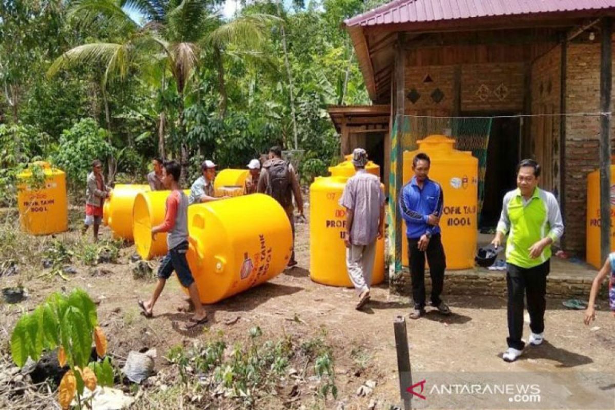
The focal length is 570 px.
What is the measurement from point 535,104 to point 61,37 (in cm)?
704

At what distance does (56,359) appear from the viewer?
15.8 ft

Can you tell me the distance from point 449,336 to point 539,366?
0.88 metres

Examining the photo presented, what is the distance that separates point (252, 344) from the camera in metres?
5.10

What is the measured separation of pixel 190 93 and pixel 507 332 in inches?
566

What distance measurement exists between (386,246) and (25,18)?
5533 mm

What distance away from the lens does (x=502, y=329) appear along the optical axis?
5.48 metres

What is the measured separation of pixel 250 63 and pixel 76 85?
533 cm

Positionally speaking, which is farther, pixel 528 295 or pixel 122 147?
pixel 122 147

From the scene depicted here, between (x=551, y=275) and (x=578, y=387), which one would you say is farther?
(x=551, y=275)

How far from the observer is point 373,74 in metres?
10.2

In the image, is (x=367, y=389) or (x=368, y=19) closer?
(x=367, y=389)

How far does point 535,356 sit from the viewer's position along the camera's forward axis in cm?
480

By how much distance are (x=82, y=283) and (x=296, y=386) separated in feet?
13.7

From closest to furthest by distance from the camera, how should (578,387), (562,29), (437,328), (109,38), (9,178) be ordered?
(578,387)
(437,328)
(562,29)
(9,178)
(109,38)

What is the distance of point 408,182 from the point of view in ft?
21.2

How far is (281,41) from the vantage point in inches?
859

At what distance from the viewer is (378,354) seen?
486cm

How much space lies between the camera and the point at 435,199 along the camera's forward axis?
220 inches

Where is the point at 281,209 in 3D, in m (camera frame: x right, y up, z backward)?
(-0.30, -0.06, -6.70)

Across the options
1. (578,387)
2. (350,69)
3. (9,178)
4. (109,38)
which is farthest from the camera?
(350,69)

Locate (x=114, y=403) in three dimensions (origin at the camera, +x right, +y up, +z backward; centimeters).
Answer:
(-147, -152, -438)

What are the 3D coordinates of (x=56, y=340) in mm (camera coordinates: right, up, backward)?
(-1338, -722, -3055)
